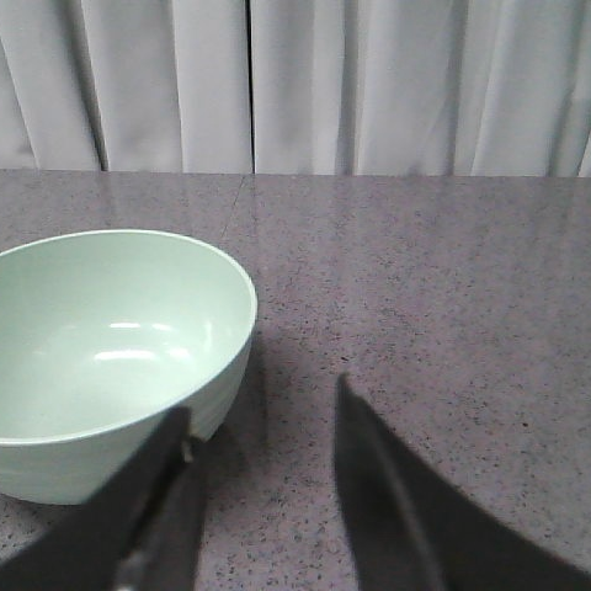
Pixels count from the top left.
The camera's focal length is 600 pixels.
How far must I translate sideways so my jaws align with the bowl at (x=46, y=357)? (Unit: centimeters) Round it. 15 cm to the left
In gripper-forward terms, how far away is the bowl at (x=46, y=357) from the tips? (Unit: centimeters) Round it. approximately 27 cm
